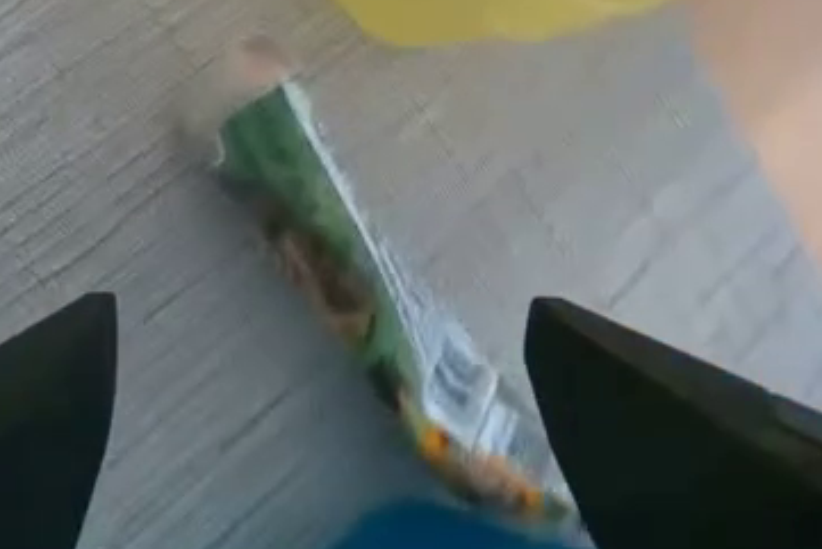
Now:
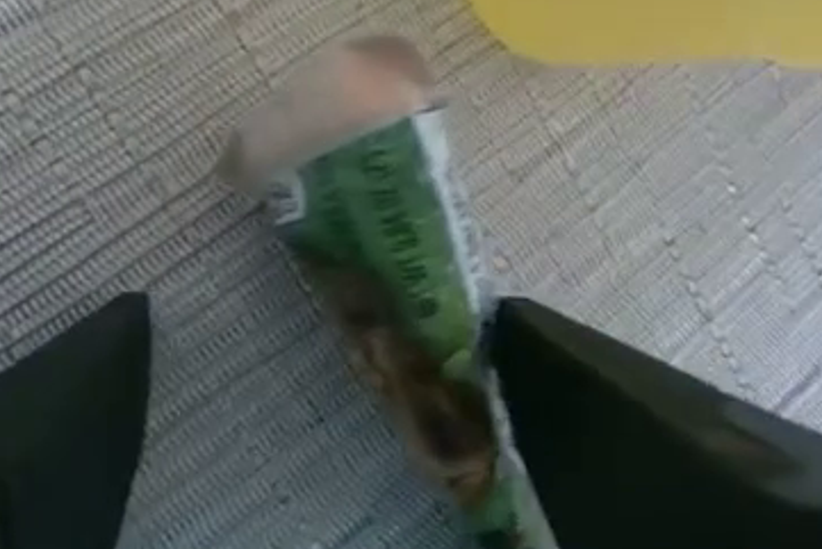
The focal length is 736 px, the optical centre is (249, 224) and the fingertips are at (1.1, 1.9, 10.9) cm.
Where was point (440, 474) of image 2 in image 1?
[335, 325]
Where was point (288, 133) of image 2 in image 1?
[212, 106]
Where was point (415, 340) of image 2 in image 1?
[310, 228]
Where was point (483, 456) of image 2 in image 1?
[367, 310]
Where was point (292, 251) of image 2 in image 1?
[220, 183]
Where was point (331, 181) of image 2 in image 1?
[238, 134]
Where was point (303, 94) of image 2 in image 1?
[221, 78]
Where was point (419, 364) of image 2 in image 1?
[310, 249]
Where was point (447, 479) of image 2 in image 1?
[340, 327]
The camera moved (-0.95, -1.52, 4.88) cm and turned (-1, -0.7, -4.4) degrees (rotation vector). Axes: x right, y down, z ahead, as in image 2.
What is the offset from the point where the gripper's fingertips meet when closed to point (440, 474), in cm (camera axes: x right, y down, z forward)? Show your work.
Match in image 1: (335, 325)
Lens distortion: small
Without the rotation = (335, 325) rotated by (1, 0.7, 4.4) degrees = (336, 319)
Shift in y = 319 - 474 = -155 px
Pixels from centre = 319 - 224 = 95 px
Depth = (focal length × move down - pixels from centre × move ahead) / shift = (736 × (-1.52) - 95 × 4.88) / (-155) = (-1118.72 - 463.6) / (-155) = -1582.32 / (-155) = 10.2 cm
Right of the camera = (x - centre x) × depth / focal length = (440 - 249) × 10.2 / 736 = 2.6 cm
Down from the camera = (y - centre y) × depth / focal length = (474 - 224) × 10.2 / 736 = 3.5 cm
Offset = (right, down, depth) - fingertips = (2.6, 3.5, 10.2) - (1.1, 1.9, 10.9) = (1.5, 1.6, -0.7) cm
Between the fingers? maybe
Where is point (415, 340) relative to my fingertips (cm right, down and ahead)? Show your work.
Match in image 1: (310, 228)
Lens distortion: small
Without the rotation = (310, 228) rotated by (1, 0.7, 4.4) degrees = (319, 220)
Shift in y = 220 - 340 = -120 px
Pixels from centre = 220 - 224 = -4 px
Depth = (focal length × move down - pixels from centre × move ahead) / shift = (736 × (-1.52) - (-4) × 4.88) / (-120) = (-1118.72 - (-19.52)) / (-120) = -1099.2 / (-120) = 9.2 cm
Right of the camera = (x - centre x) × depth / focal length = (415 - 249) × 9.2 / 736 = 2.1 cm
Down from the camera = (y - centre y) × depth / focal length = (340 - 224) × 9.2 / 736 = 1.4 cm
Offset = (right, down, depth) - fingertips = (2.1, 1.4, 9.2) - (1.1, 1.9, 10.9) = (1.0, -0.5, -1.7) cm
Between the fingers? yes
